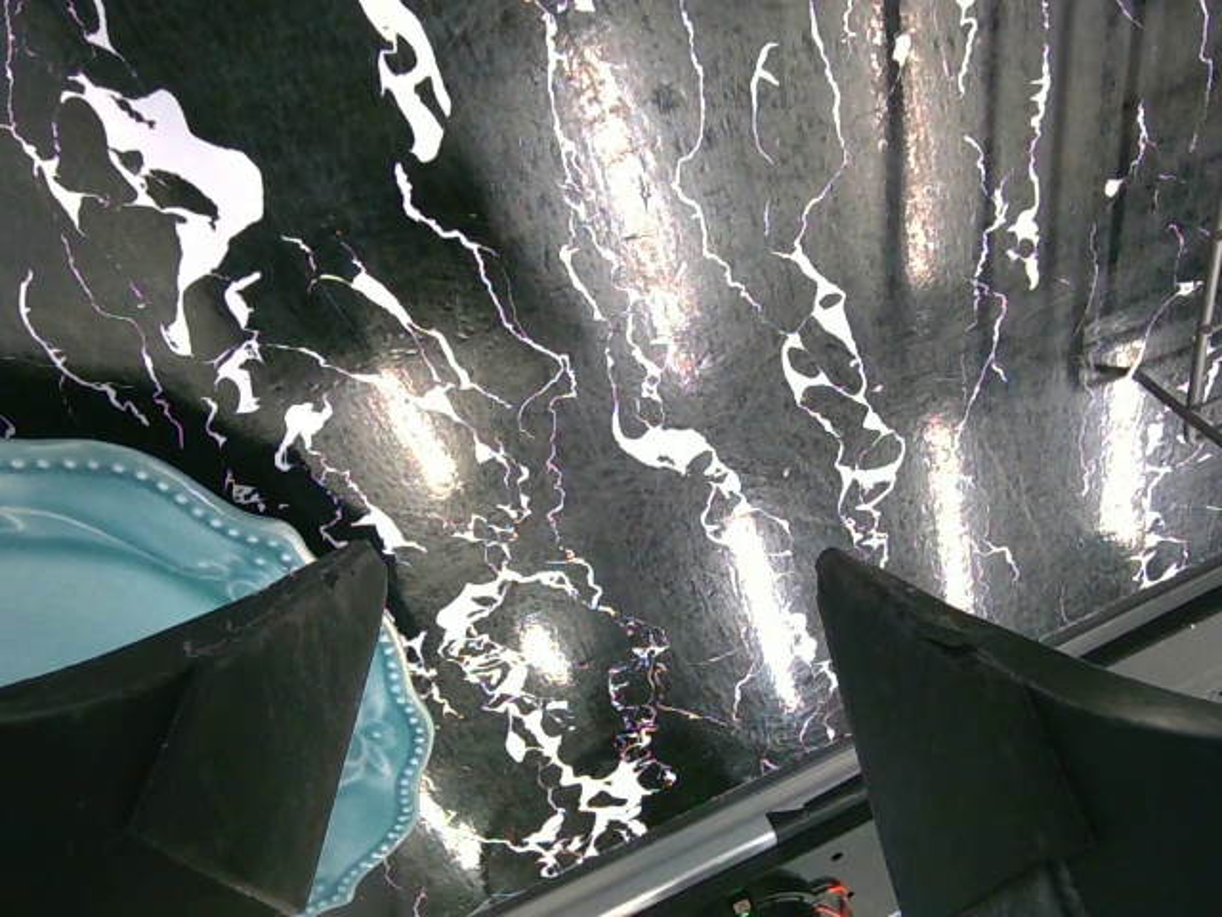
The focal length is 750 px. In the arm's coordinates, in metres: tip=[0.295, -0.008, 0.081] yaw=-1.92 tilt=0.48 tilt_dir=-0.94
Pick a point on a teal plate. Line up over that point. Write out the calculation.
Teal plate: pixel (121, 549)
Spot straight below the gripper: (536, 421)
Gap right in the image: about -0.107 m
Gap up in the image: about -0.018 m
Image right, in the arm's axes = (cos(yaw), sin(yaw)) = (cos(-1.92), sin(-1.92)) = (-0.342, -0.940)
Image up, in the arm's axes = (-sin(yaw), cos(yaw)) = (0.940, -0.342)
Move = gap right * image right + gap up * image up = -0.107 * (-0.342, -0.940) + (-0.018) * (0.940, -0.342) = (0.020, 0.107) m
Goal = tip + move = (0.295, -0.008) + (0.020, 0.107) = (0.315, 0.099) m
Distance to move = sqrt(0.020^2 + 0.107^2) = 0.109 m
Lined up before the move (within 0.02 m)? 0.109 >= 0.02, so no
